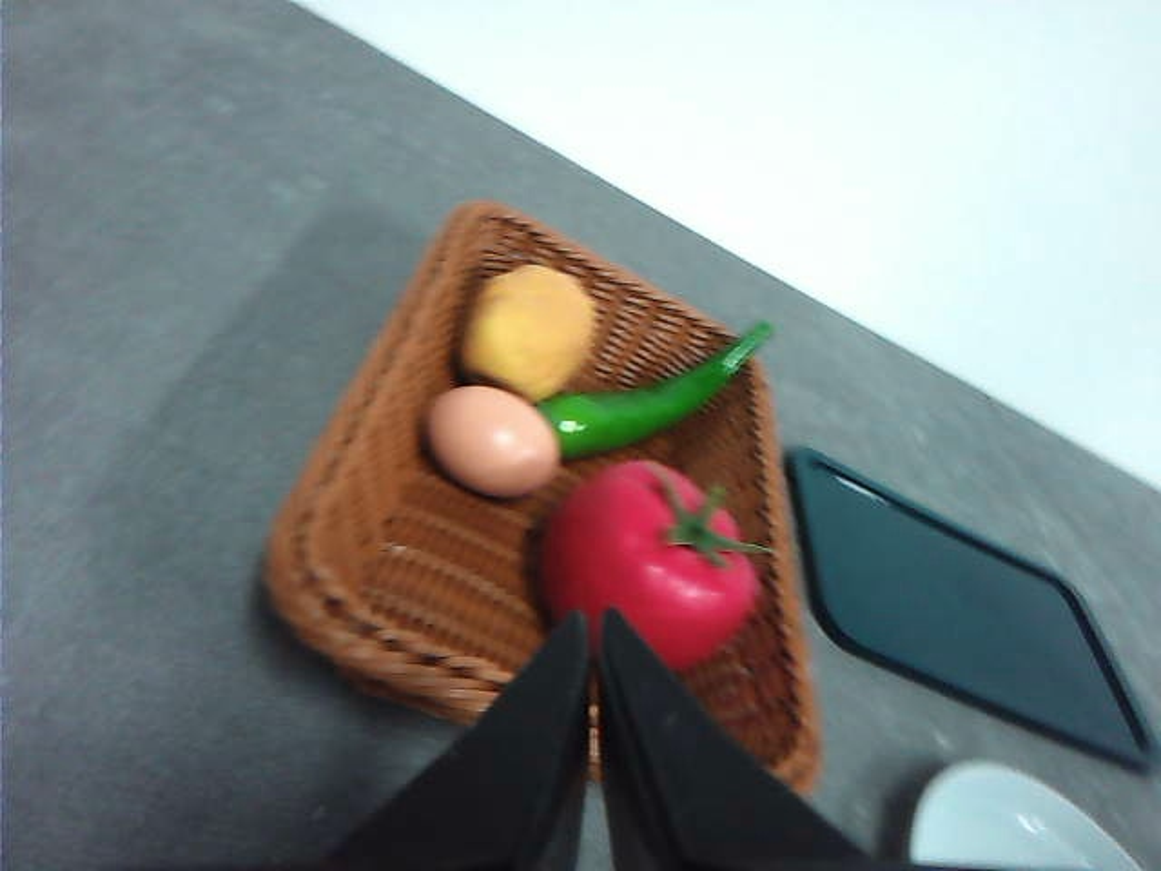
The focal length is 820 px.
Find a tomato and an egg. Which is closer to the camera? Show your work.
Tomato: at (650, 565), depth: about 28.8 cm
Egg: at (492, 441), depth: about 33.8 cm
Compare the depths: 28.8 < 33.8
Closer: tomato
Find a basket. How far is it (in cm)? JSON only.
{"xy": [363, 543], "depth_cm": 30.1}
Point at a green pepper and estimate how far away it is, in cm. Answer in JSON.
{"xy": [639, 403], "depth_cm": 42.0}
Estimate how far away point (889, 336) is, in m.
0.825
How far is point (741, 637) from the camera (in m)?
0.333
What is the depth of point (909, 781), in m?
0.392
